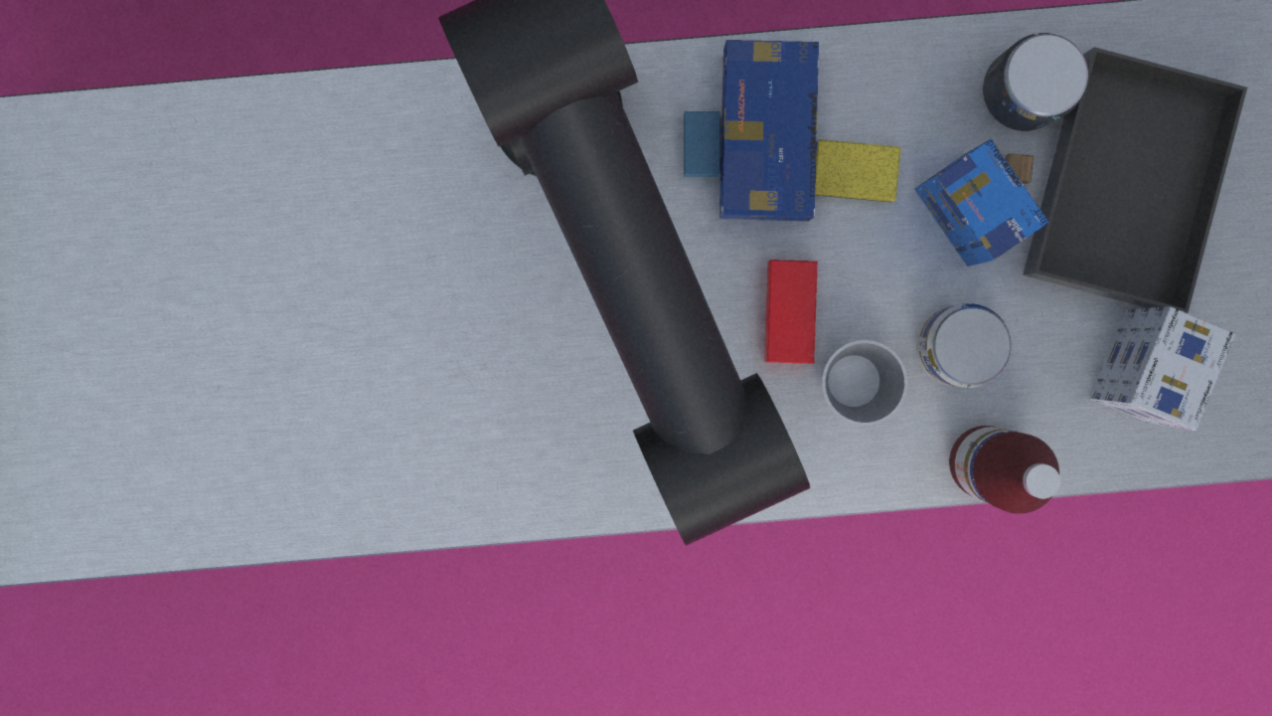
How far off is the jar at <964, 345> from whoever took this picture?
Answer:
6.6 ft
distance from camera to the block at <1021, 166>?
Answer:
6.9 ft
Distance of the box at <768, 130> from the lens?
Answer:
6.7 ft
